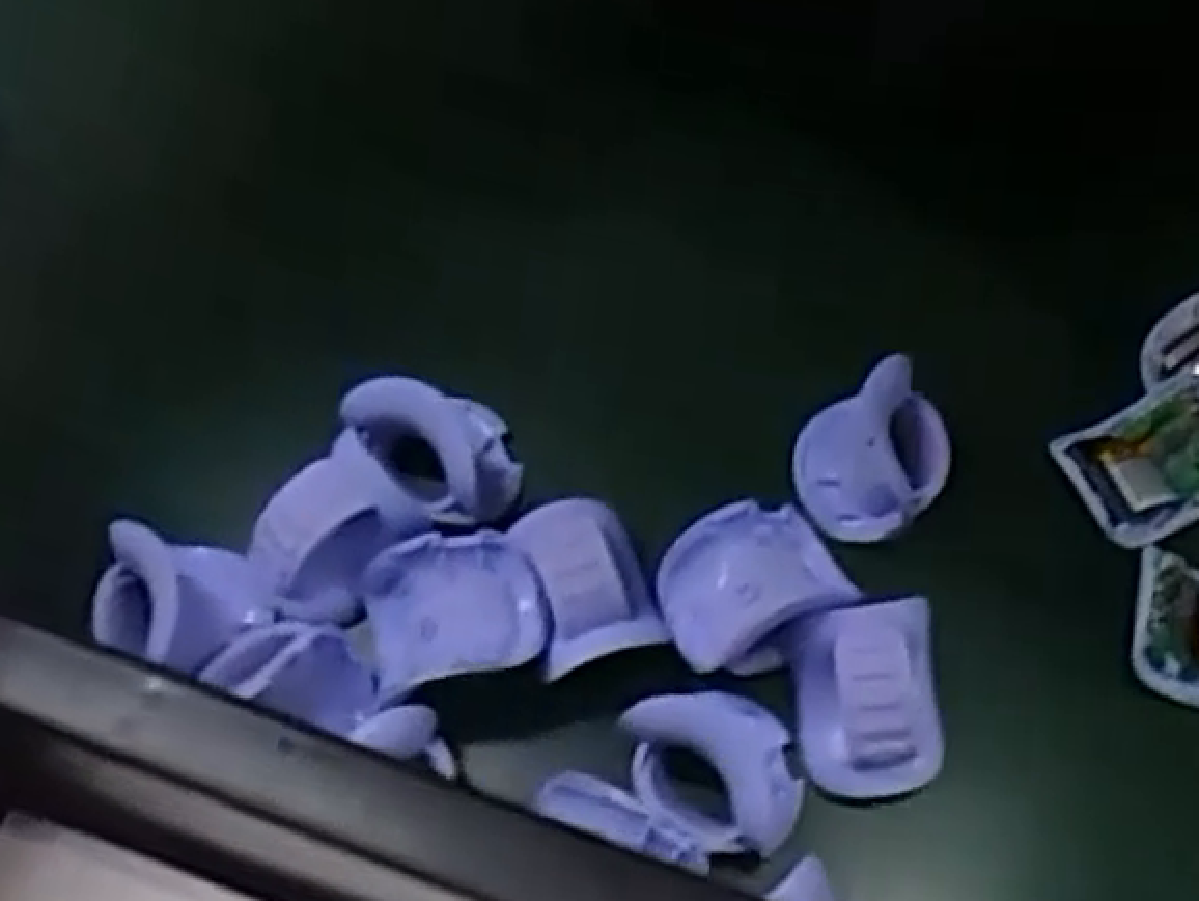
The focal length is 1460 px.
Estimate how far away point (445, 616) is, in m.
0.291
